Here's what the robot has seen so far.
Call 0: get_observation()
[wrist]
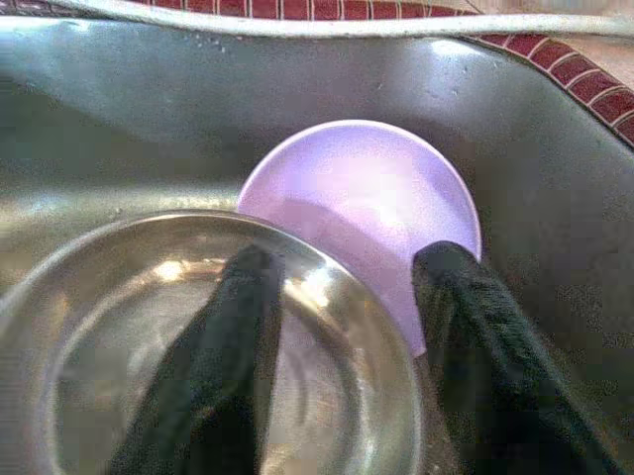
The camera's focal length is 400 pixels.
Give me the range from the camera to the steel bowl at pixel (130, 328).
About 0.162 metres from the camera.

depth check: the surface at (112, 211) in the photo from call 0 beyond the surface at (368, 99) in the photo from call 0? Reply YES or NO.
YES.

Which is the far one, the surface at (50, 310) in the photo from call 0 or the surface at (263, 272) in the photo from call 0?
The surface at (50, 310) in the photo from call 0.

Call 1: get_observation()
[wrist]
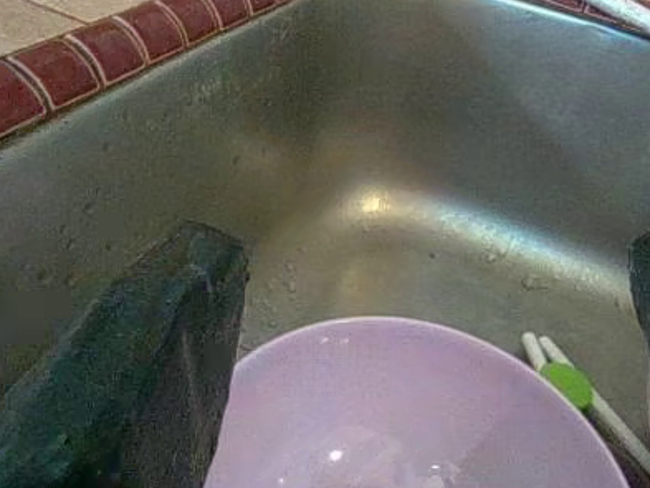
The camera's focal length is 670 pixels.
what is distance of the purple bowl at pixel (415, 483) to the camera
It's about 0.233 metres away.

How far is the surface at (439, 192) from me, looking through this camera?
Roughly 0.385 metres.

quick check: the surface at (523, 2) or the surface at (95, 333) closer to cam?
The surface at (95, 333) is closest.

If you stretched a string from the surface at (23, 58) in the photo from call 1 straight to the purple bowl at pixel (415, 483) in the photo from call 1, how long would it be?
I get 0.181 metres.

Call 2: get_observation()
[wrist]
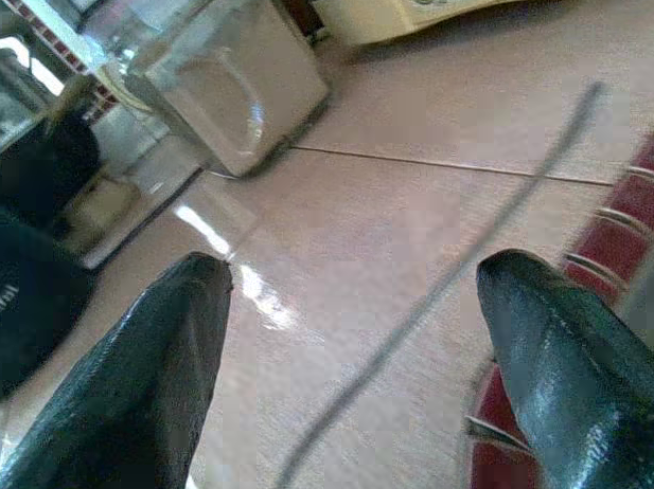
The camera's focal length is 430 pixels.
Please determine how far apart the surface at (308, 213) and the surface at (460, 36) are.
They're about 0.165 metres apart.

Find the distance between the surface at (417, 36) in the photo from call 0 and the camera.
I'd say 0.244 metres.

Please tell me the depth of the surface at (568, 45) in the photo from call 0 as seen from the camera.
That's 0.238 metres.

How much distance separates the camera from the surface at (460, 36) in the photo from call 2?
Roughly 0.286 metres.

